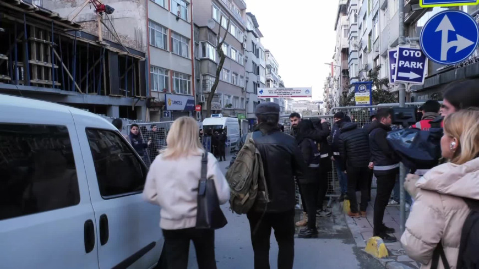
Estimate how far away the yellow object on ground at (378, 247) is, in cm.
455.9
